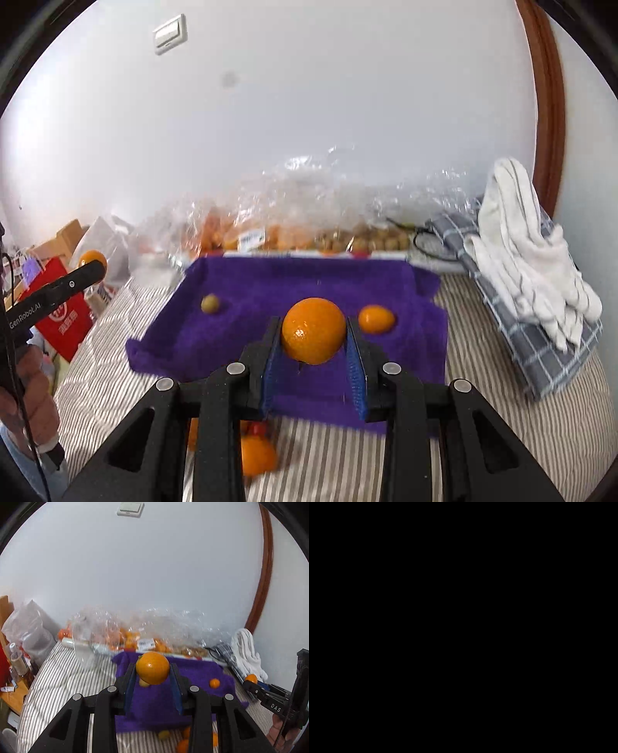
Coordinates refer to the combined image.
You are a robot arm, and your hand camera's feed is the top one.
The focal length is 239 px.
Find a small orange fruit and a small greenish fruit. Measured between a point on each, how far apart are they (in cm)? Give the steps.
Small orange fruit: at (377, 319), depth ≈ 24.9 cm
Small greenish fruit: at (210, 303), depth ≈ 30.6 cm
Offset across the image ≈ 21.1 cm
Depth offset = 30.6 − 24.9 = 5.7 cm
Distance = √(offset across the image² + depth offset²) = √(21.1² + 5.7²) = 21.9 cm
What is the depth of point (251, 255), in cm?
36.5
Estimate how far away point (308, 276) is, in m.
0.345
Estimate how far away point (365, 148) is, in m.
0.399
